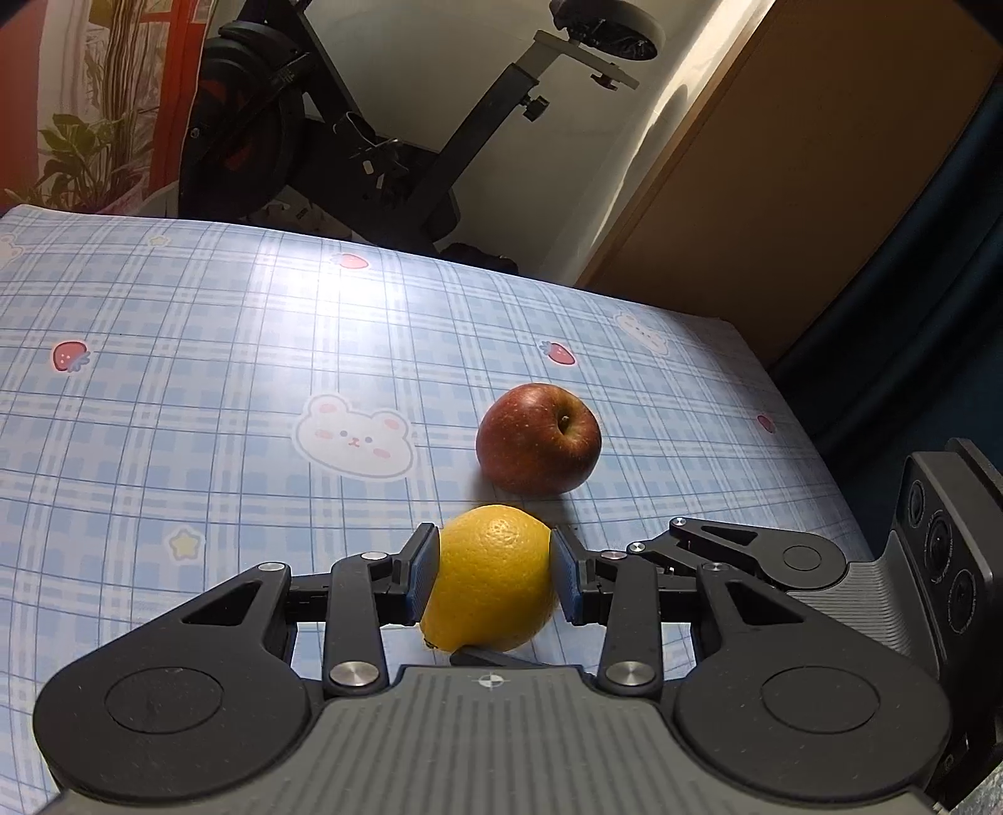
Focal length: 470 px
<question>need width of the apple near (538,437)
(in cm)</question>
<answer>6.4 centimeters.</answer>
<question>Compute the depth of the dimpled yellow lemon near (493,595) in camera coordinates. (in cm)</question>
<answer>14.4 centimeters.</answer>
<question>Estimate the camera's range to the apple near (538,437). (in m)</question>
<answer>0.229 meters.</answer>
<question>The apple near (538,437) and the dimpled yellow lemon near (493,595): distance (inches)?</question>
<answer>3.9 inches.</answer>
